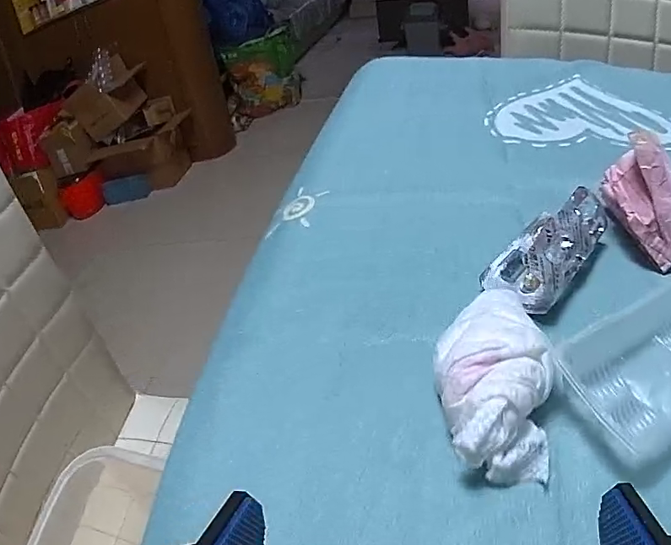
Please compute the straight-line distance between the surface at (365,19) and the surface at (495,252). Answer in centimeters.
421.6 centimeters.
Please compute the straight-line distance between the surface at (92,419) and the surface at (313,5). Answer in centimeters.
338.9 centimeters.
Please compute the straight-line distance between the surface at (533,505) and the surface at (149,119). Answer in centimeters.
216.6 centimeters.
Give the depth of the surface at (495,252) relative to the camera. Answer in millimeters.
252 millimeters.
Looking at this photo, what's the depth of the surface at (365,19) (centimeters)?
391.9 centimeters.
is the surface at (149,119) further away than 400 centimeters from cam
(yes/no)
No.
